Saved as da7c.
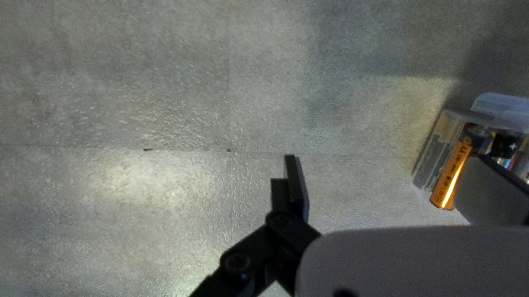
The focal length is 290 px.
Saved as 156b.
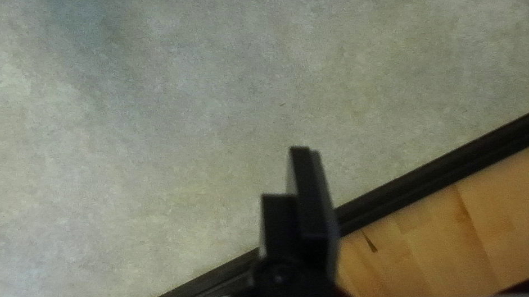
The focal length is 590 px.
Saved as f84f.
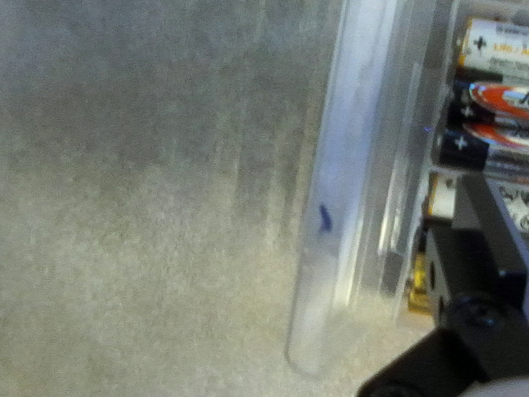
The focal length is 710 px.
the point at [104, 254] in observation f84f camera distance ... 0.252 m
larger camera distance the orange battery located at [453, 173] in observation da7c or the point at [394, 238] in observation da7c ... the orange battery located at [453, 173] in observation da7c
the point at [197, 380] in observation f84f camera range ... 0.248 m
